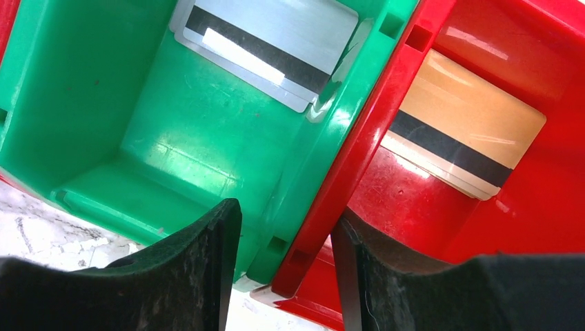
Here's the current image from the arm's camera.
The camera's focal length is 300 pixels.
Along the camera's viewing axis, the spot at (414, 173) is 18.5 cm out.
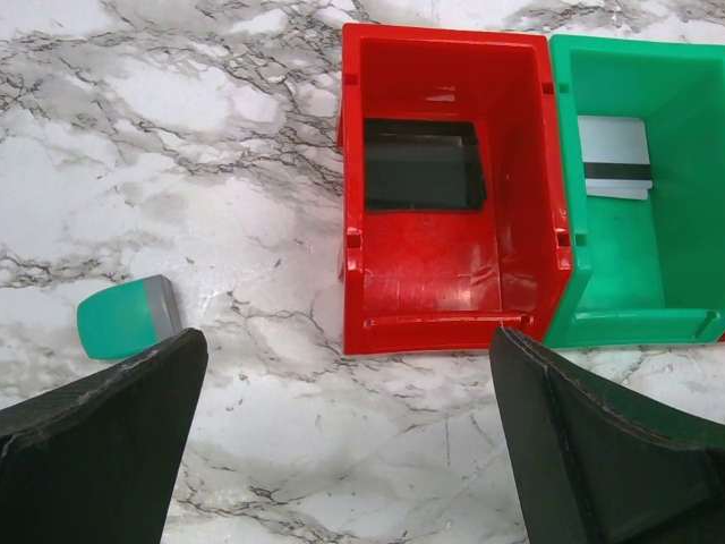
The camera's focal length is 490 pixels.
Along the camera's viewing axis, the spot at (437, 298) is 32.5 cm out.
